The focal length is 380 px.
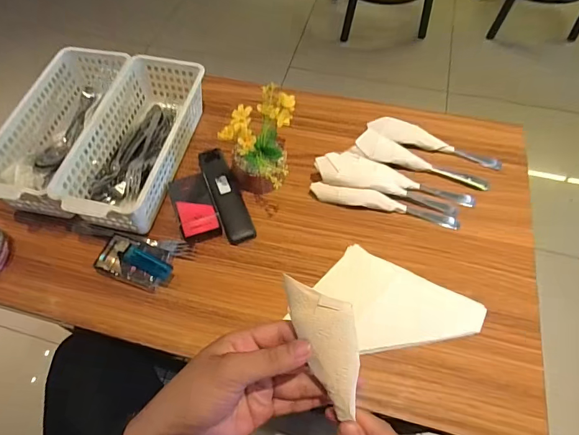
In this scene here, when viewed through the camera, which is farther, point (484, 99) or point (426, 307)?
point (484, 99)

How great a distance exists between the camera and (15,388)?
1036mm

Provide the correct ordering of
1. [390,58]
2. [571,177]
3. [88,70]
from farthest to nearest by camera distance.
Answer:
[390,58] > [571,177] > [88,70]

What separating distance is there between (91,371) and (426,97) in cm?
159.1

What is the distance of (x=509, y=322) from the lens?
481 mm

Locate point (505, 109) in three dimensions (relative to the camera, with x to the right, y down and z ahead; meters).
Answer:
(0.813, -0.404, 1.516)

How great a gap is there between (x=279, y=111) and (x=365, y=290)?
266mm

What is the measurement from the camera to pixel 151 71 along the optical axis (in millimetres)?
630

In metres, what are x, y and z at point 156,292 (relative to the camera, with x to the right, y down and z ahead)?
(-0.176, 0.099, 0.490)

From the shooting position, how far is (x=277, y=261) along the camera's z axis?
532 millimetres

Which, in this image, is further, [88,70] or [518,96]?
[518,96]

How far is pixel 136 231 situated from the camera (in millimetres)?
526

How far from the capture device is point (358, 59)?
1660 mm

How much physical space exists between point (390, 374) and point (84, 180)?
0.483 meters

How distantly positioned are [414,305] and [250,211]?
260 mm

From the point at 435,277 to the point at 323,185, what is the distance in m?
0.199

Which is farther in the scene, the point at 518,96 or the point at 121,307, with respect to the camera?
the point at 518,96

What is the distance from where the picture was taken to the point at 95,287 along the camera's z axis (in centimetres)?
48.9

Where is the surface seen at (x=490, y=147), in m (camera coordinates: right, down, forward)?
(0.317, -0.109, 0.632)

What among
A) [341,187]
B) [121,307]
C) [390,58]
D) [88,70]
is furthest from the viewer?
[390,58]

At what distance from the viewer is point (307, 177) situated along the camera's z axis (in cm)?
59.9

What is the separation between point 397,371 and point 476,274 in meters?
0.174

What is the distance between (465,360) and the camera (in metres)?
0.459
